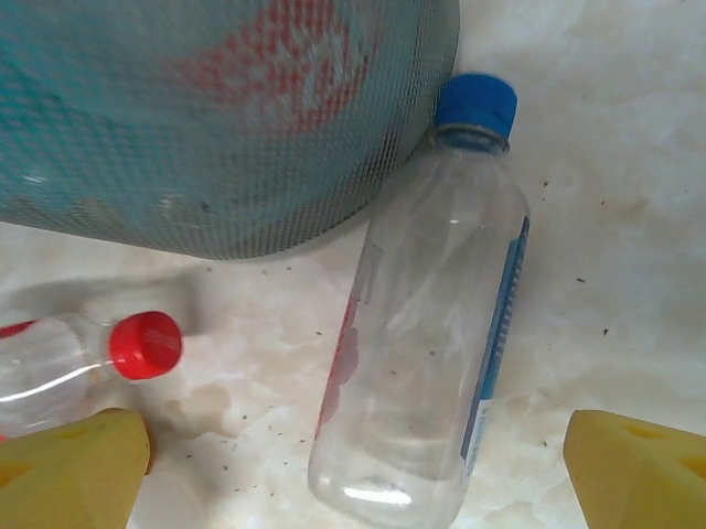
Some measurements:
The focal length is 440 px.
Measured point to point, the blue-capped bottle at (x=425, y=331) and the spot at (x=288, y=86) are 91 mm apart.
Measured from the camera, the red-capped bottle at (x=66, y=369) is 199 mm away.
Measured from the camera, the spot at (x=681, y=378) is 159 mm away.
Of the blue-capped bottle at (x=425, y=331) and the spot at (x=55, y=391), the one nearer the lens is the blue-capped bottle at (x=425, y=331).
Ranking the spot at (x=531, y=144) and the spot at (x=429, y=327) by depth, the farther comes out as the spot at (x=531, y=144).
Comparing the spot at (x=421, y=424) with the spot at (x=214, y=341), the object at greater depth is the spot at (x=214, y=341).
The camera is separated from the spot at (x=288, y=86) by 111 mm.
